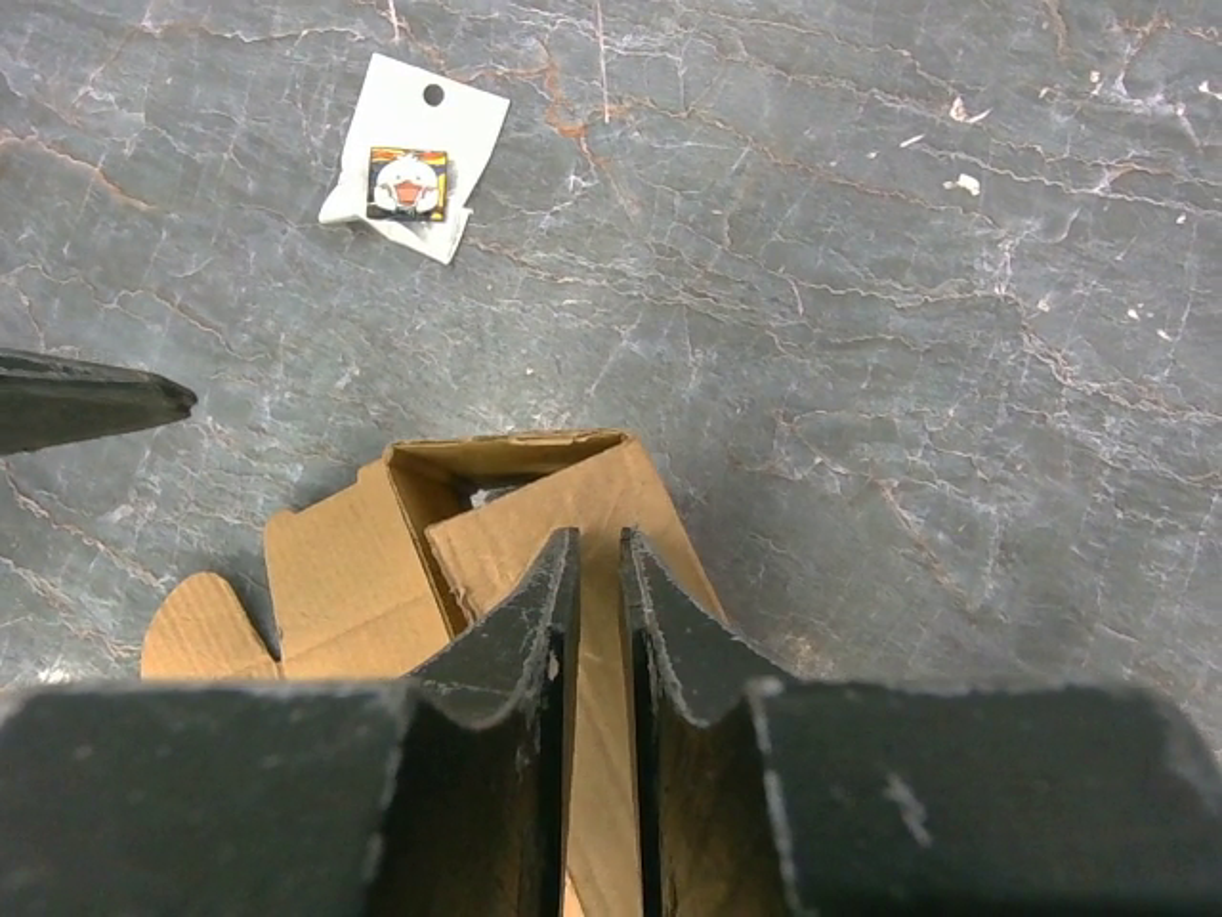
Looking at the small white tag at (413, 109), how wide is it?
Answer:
I'd say 4.8 cm.
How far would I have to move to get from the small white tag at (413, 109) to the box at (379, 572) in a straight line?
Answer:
It comes to 16.4 cm.
